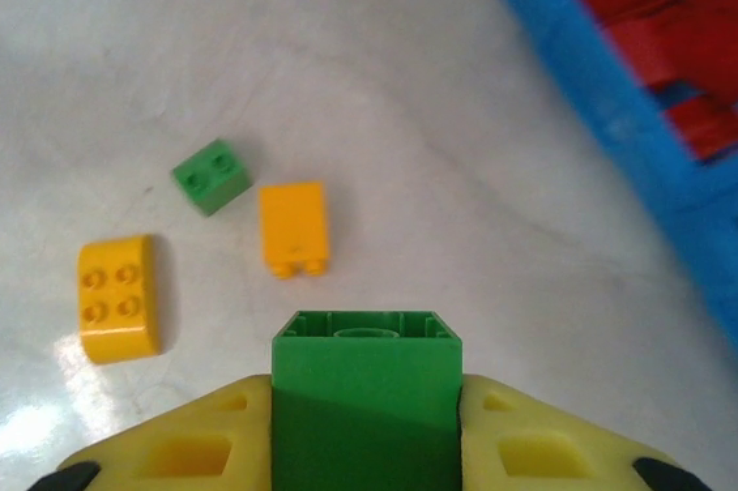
Q1. If this photo were rotated 90 degrees counterclockwise, would the yellow block near (116, 269) end up nearer the top or bottom?
(A) bottom
(B) top
A1. A

Q2. If the true camera distance of the green lego near (366, 381) were mistakenly recorded as the distance of the yellow block near (116, 269), would the recorded value for the yellow block near (116, 269) be too low or too high?
(A) too high
(B) too low
A2. B

Q3. Project the centers of the green lego near (366, 381) and the yellow block near (116, 269) onto the image's horizontal axis. Which end of the resulting interval, right or left, comes from the green lego near (366, 381)?
(A) left
(B) right
A3. B

Q4. If the two objects were slid sideways until they lined up along the camera's line of sight, which would block the other from view, the yellow block near (116, 269) or the green lego near (366, 381)?
(A) the yellow block
(B) the green lego
A4. B

